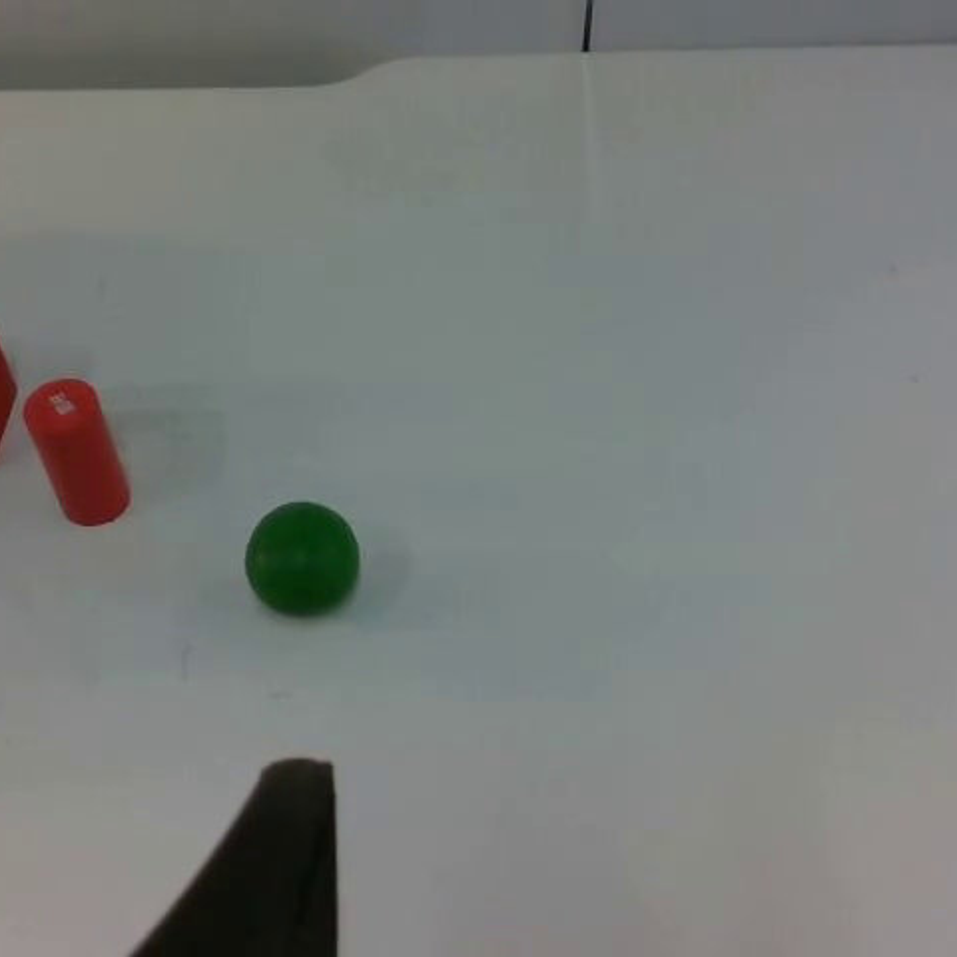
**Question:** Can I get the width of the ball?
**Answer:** 1.7 in

